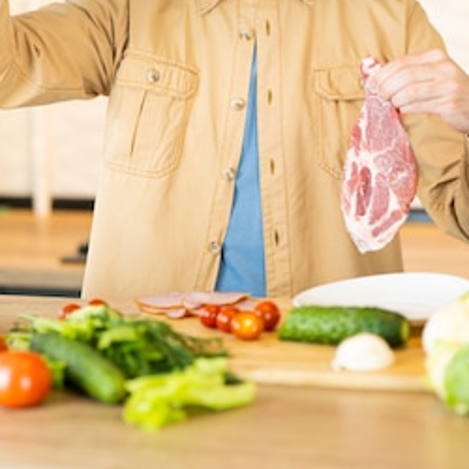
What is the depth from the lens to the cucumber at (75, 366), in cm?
180.6
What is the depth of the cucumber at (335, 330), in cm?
200.0
